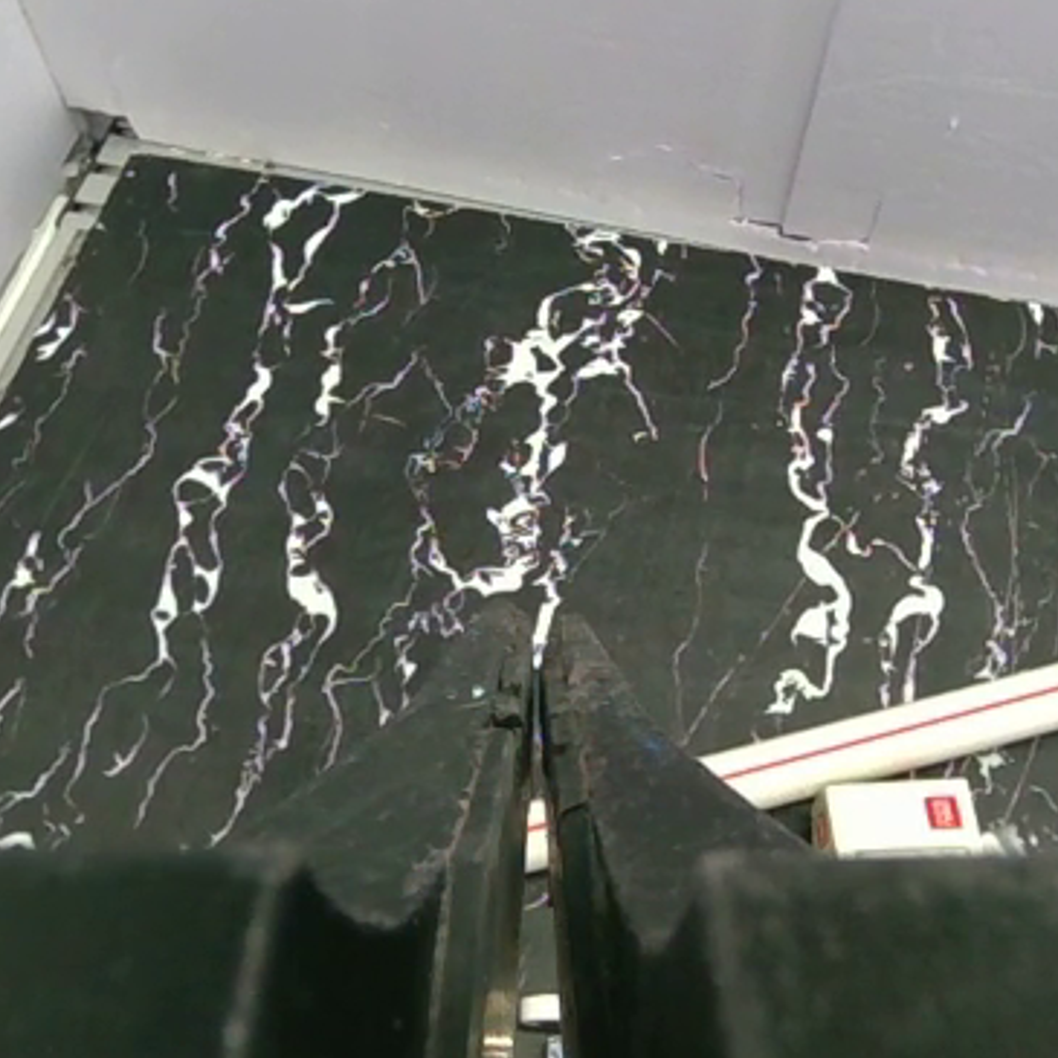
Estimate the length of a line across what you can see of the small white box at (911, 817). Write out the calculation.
Actual size ≈ 5.7 cm
Edge pixels: (815, 821), (974, 816)
Size in the image = √((974 - 815)² + (821 - 816)²) = 159 px
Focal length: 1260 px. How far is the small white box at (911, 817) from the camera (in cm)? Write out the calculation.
Distance from the camera = focal length × actual size / size in the image = 1260 × 5.7 / 159 = 45.2 cm
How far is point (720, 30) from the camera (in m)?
0.55
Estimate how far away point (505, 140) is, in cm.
63.1
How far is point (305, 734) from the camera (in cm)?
50.7
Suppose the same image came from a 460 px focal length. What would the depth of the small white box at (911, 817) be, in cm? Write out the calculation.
Distance from the camera = focal length × actual size / size in the image = 460 × 5.7 / 159 = 16.5 cm
